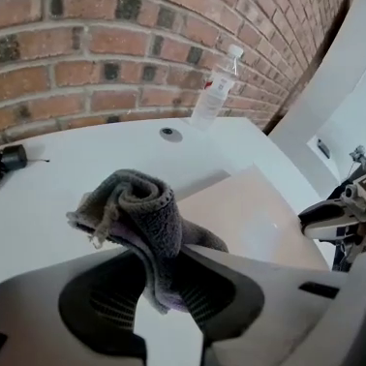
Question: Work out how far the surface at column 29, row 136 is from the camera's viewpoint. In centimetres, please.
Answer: 19.1

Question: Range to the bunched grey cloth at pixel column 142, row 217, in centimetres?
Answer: 7.6

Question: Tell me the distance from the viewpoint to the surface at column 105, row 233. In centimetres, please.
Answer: 6.6

